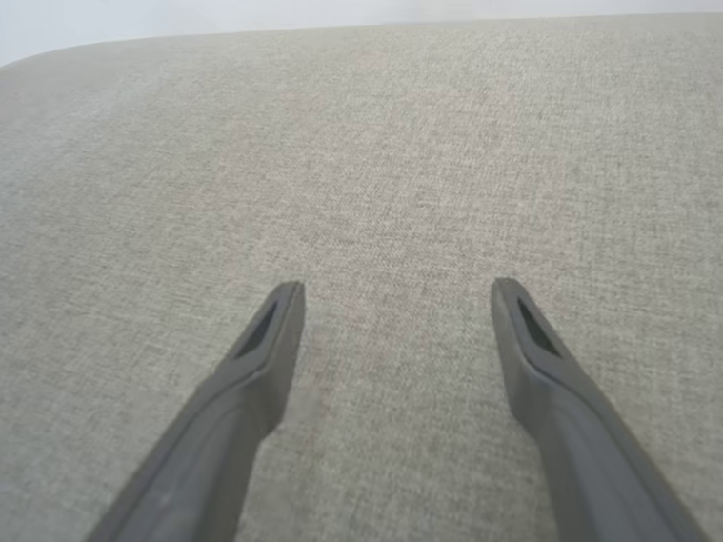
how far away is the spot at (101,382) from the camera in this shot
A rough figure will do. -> About 126 mm.
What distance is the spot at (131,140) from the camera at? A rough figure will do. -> About 220 mm.
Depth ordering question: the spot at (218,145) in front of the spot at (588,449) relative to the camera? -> No.
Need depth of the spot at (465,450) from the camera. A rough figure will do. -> About 89 mm.
